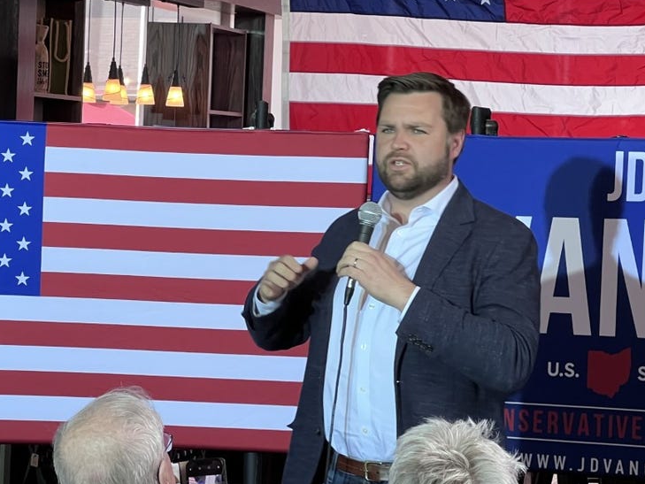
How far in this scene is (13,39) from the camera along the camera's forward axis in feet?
27.1

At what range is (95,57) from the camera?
12.0m

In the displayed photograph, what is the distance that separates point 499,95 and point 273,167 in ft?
6.23

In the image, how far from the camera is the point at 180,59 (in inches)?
453

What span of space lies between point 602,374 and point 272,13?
865 centimetres

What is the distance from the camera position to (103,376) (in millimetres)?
4101

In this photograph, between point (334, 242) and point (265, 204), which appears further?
point (265, 204)

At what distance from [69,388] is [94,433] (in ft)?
5.98

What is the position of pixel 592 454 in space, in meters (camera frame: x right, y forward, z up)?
(0.81, 3.78, -0.64)

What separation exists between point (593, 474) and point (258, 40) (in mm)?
8809

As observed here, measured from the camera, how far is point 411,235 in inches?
112

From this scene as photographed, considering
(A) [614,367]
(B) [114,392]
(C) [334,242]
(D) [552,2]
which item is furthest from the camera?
(D) [552,2]

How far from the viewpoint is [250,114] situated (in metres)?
12.0

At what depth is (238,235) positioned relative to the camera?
13.4 ft

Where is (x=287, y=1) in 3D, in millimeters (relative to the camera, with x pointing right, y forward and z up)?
(-160, 5741, 1087)

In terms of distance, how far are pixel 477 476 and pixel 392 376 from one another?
708 mm

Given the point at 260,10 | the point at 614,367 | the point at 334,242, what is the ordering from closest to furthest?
the point at 334,242 → the point at 614,367 → the point at 260,10

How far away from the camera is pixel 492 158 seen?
389cm

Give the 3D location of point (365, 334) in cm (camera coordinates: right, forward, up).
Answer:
(10, 279, -20)

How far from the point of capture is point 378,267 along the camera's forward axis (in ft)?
8.46

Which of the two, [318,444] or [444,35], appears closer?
[318,444]

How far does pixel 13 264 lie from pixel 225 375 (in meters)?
0.76

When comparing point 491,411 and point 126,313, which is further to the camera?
point 126,313
